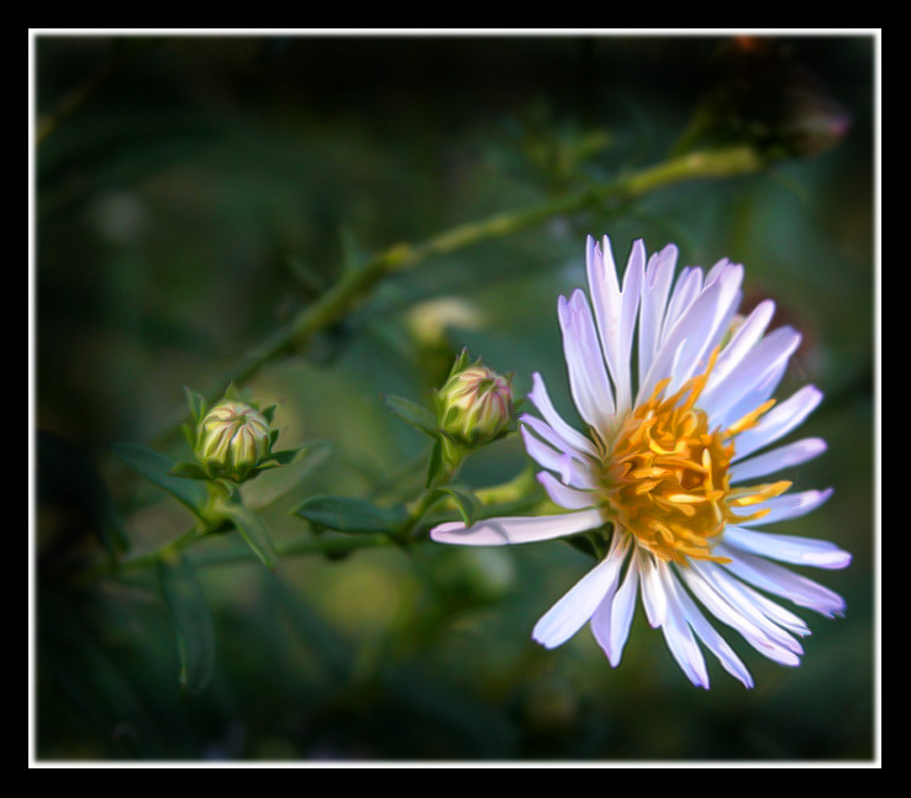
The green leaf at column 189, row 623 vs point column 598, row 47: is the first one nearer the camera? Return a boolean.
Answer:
true
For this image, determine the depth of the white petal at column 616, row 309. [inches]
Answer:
3.4 inches
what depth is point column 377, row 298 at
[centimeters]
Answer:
11.0 centimeters
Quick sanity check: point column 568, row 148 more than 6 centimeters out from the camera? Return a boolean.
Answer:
true
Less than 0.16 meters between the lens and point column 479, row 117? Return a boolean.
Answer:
true
